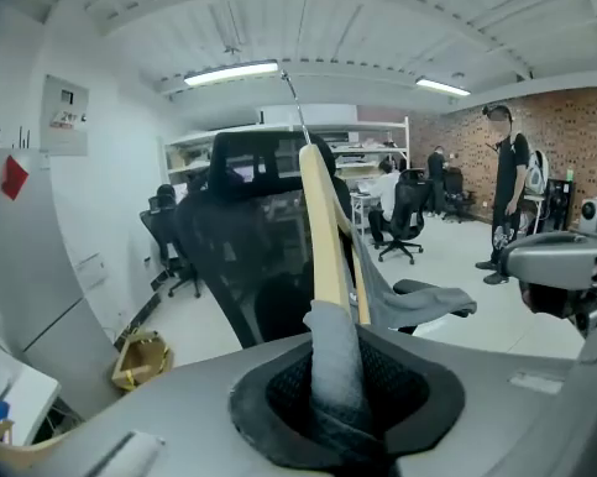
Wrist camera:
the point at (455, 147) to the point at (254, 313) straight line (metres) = 4.80
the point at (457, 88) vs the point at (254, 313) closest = point at (254, 313)
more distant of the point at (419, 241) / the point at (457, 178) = point at (457, 178)
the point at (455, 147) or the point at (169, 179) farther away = point at (455, 147)
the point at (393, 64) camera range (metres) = 1.98
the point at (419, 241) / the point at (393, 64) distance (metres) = 2.88
